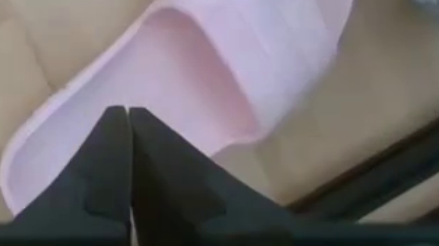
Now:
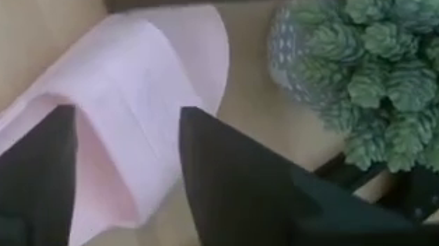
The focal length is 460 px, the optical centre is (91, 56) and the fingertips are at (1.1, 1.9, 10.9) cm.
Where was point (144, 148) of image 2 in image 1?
[263, 59]
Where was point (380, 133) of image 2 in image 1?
out of view
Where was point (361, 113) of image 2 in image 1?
out of view
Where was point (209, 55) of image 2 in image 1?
out of view
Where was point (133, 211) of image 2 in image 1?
[255, 125]
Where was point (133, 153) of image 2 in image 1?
[251, 62]
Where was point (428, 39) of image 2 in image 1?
out of view
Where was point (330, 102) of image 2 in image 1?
out of view
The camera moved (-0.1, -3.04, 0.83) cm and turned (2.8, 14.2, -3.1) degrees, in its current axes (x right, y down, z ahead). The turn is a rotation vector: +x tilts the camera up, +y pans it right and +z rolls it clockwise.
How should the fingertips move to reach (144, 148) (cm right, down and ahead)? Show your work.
In image 1: (263, 59)
Lens distortion: small
Without the rotation = (263, 59) rotated by (-2.8, -14.2, 3.1) degrees = (141, 87)
Shift in y = 87 - 148 = -61 px
Pixels from centre = 87 - 56 = 31 px
Depth = (focal length × move down - pixels from centre × move ahead) / shift = (460 × (-3.04) - 31 × 0.83) / (-61) = (-1398.4 - 25.73) / (-61) = -1424.13 / (-61) = 23.3 cm
Right of the camera = (x - centre x) × depth / focal length = (144 - 91) × 23.3 / 460 = 2.7 cm
Down from the camera = (y - centre y) × depth / focal length = (148 - 56) × 23.3 / 460 = 4.7 cm
From the fingertips = (right, down, depth) - fingertips = (2.7, 4.7, 23.3) - (1.1, 1.9, 10.9) = (1.6, 2.8, 12.4) cm
Between the fingers? no
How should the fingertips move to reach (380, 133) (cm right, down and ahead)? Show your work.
In image 1: out of view, so can't triangulate
Depth by eye ≈ 24.4 cm
Right of the camera ≈ 15.5 cm
Down from the camera ≈ 4.1 cm
From the fingertips = (right, down, depth) - fingertips = (15.5, 4.1, 24.4) - (1.1, 1.9, 10.9) = (14.4, 2.2, 13.5) cm
Between the fingers? no
